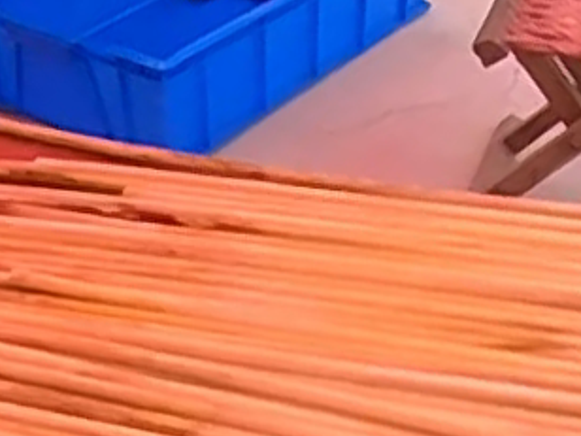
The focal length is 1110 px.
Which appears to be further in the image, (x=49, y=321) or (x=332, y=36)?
(x=332, y=36)

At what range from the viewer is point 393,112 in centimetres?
154.7

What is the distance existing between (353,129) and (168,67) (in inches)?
11.57

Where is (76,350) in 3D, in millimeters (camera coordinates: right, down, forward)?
(-106, 66, 554)

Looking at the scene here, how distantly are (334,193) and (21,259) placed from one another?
0.188 m

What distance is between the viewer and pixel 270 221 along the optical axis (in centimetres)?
64.6

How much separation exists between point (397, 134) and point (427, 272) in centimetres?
91.5

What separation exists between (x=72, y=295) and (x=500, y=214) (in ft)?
0.826

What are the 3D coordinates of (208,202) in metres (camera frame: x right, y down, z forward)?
(-0.049, -0.009, 0.664)

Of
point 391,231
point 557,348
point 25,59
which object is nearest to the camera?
point 557,348

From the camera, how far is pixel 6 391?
529 mm

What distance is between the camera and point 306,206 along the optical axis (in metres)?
0.656

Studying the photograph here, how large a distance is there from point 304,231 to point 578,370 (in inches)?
6.88

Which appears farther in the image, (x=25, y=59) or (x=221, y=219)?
(x=25, y=59)

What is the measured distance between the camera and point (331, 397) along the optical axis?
0.525 meters

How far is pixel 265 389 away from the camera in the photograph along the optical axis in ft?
1.740

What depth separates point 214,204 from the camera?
2.175 ft

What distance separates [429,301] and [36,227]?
0.238 meters

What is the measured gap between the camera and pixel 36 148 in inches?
29.47

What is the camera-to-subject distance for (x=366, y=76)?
5.336 ft

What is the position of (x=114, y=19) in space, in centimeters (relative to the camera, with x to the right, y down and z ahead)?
(-28.5, -32.1, 181.0)

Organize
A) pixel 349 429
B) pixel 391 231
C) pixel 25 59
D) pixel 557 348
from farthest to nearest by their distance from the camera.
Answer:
1. pixel 25 59
2. pixel 391 231
3. pixel 557 348
4. pixel 349 429

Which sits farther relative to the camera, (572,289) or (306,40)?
(306,40)
